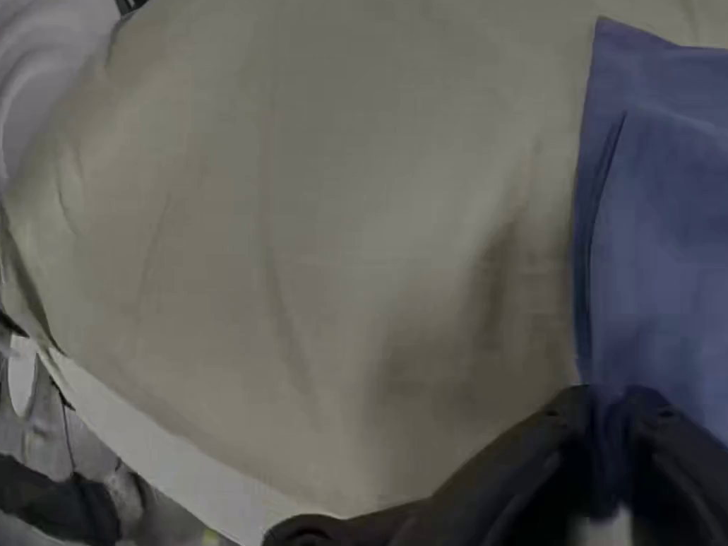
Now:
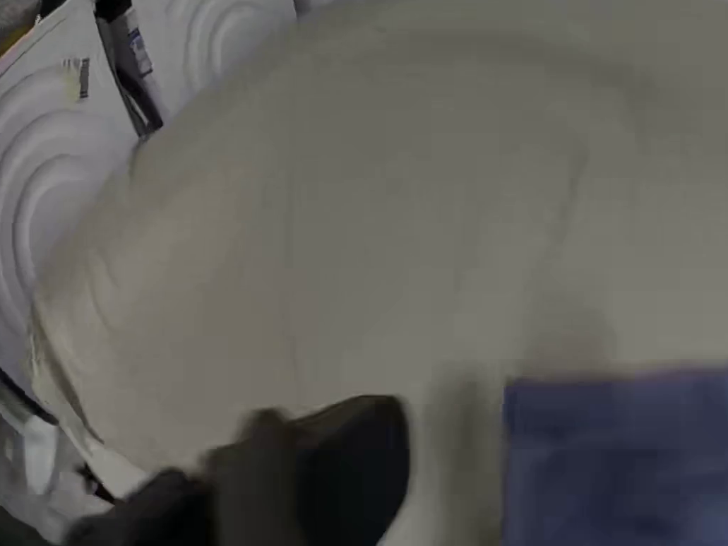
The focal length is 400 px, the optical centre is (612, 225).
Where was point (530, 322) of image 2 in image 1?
[540, 208]
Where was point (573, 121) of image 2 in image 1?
[603, 0]
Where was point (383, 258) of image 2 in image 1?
[370, 123]
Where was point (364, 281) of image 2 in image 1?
[345, 148]
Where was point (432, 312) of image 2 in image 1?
[423, 187]
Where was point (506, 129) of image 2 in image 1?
out of view
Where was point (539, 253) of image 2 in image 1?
[556, 131]
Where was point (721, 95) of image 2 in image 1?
out of view
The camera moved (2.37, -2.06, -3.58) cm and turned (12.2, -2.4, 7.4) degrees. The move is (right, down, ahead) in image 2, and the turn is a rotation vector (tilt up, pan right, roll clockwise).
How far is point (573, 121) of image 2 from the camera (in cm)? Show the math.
In image 1: (603, 0)
Lens distortion: too large to triangulate
Estimated depth ≈ 37.9 cm
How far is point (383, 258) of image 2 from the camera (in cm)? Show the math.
In image 1: (370, 123)
Lens distortion: too large to triangulate
Estimated depth ≈ 25.6 cm
